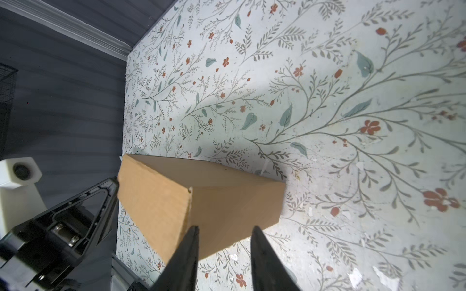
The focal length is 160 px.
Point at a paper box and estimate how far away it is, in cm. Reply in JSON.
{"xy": [175, 193], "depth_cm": 11.7}
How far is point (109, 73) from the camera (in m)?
0.640
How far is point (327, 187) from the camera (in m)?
0.194
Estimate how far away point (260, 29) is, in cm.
27.0
